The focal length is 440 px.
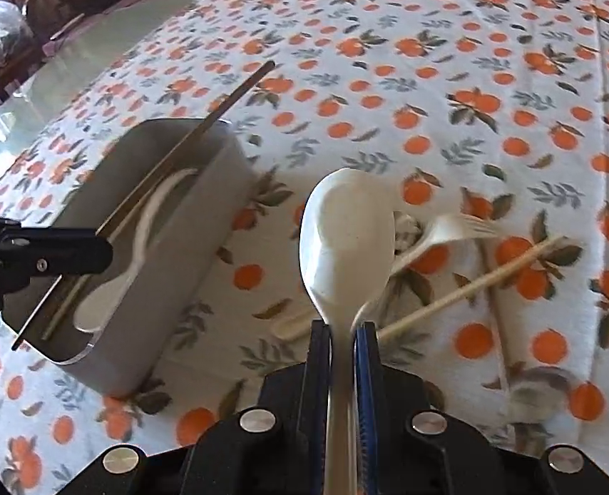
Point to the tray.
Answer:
[181, 297]

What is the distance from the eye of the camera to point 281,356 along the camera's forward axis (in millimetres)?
247

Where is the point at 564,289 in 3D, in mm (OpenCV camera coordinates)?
(148, 25, 219)

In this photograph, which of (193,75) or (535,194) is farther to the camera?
(193,75)

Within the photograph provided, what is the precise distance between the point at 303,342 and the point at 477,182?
160 millimetres

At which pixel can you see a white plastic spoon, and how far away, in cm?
(345, 240), 13.6 cm

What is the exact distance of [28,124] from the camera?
61.1 centimetres

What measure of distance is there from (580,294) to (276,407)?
20.5 cm

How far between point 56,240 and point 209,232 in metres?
0.13

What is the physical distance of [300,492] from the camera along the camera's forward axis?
0.07 m

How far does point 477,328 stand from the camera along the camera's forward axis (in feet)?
0.73

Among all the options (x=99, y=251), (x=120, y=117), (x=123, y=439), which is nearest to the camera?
(x=99, y=251)

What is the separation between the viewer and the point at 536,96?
32.5 cm

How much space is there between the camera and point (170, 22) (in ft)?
2.29

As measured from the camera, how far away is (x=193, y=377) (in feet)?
0.83

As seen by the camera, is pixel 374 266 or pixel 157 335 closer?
pixel 374 266

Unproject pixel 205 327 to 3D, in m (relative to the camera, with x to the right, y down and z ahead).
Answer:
(-0.063, 0.051, 0.273)

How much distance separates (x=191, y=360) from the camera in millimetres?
261

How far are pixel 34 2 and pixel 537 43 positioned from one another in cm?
187.3
